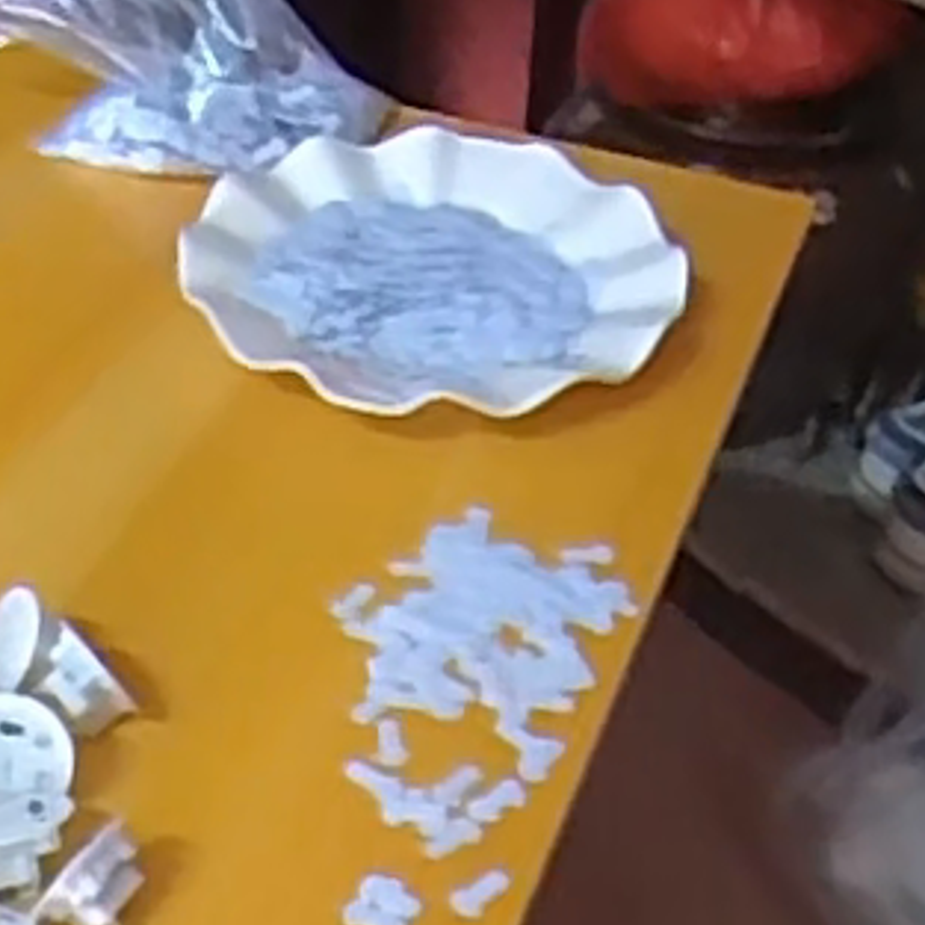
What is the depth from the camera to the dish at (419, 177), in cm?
67.5
